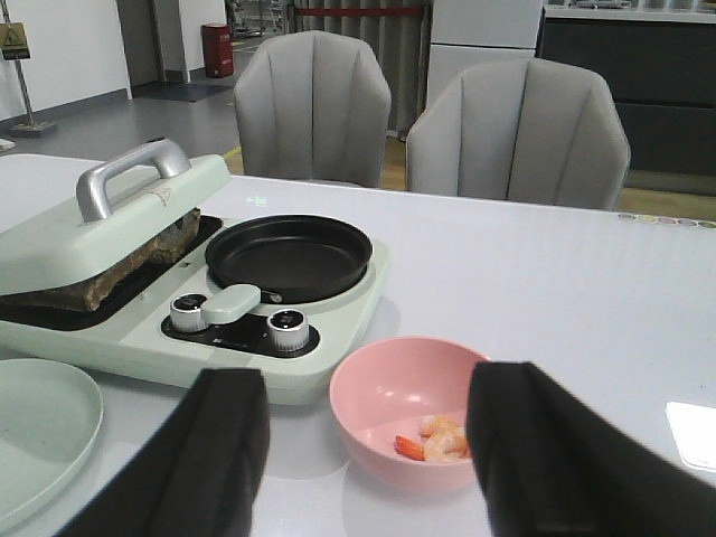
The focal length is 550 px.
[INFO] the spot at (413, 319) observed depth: 0.577 m
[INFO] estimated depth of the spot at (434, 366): 0.440 m
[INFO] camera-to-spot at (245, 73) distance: 1.684 m
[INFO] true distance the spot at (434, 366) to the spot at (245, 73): 1.456 m
